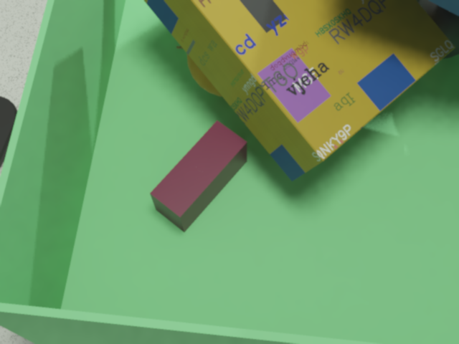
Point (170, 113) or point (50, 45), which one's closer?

Point (50, 45) is in front.

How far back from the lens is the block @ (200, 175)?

The block @ (200, 175) sits about 21.4 inches away.

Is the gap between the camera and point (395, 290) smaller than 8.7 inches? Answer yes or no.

No.

